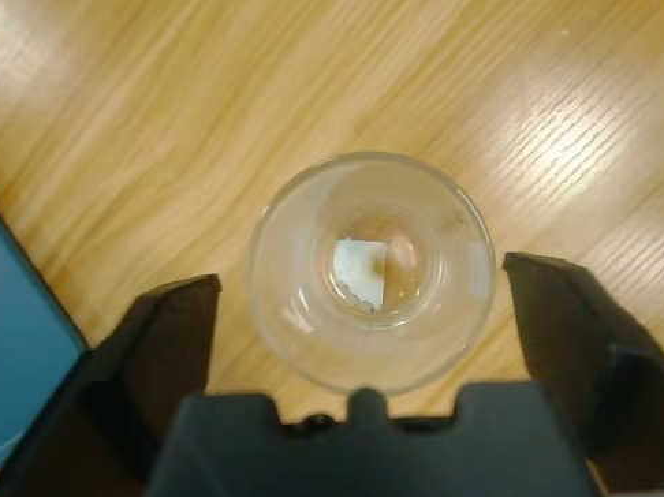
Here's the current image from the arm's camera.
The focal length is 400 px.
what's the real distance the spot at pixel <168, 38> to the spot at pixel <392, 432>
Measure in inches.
8.4 in
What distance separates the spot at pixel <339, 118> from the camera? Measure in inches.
7.7 in
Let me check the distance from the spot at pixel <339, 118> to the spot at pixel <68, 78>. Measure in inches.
5.2 in
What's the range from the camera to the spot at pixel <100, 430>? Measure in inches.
2.9 in
